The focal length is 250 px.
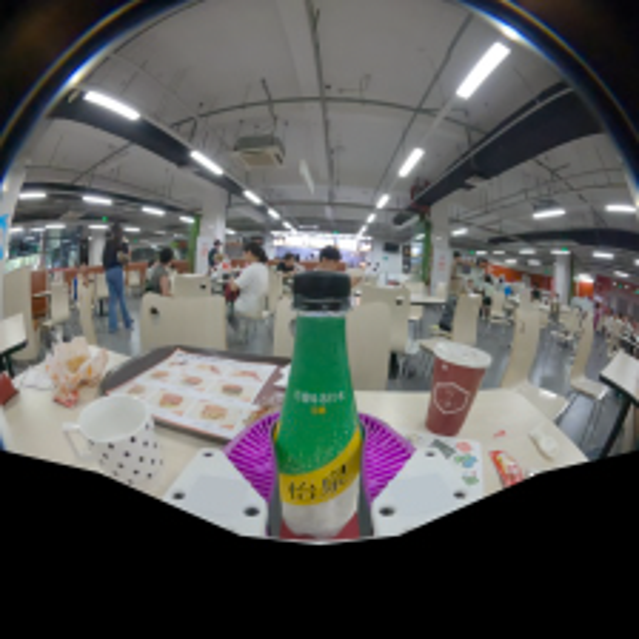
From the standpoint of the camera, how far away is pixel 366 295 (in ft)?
5.359

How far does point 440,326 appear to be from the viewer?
2296 millimetres

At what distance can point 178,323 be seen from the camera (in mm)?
709

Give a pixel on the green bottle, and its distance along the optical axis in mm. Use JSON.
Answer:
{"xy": [318, 415], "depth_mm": 102}

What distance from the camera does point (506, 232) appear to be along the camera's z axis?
588.8 centimetres

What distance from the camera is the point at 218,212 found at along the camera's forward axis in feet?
20.997

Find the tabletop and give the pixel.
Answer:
(543, 423)

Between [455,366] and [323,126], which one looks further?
[323,126]

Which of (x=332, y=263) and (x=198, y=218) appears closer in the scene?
(x=332, y=263)

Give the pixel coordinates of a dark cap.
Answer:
[323,289]

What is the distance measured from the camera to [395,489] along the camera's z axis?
0.691 feet

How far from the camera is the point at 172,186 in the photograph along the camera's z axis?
5.354 metres

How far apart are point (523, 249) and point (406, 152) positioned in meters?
5.214

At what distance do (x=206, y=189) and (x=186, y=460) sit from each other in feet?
24.886

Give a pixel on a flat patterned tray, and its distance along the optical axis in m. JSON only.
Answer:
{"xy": [195, 389], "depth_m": 0.377}

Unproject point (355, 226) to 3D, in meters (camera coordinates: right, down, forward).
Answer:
(1.089, -2.927, 7.578)

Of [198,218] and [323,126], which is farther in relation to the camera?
[198,218]

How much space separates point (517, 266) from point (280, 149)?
7466 millimetres

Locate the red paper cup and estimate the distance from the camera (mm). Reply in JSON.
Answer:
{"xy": [455, 386], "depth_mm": 284}

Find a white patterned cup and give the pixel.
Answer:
[121, 437]

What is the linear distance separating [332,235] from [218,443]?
792.0cm

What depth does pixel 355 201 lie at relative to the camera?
22.040 ft

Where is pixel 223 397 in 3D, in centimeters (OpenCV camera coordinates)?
(-15.7, 12.9, 36.7)
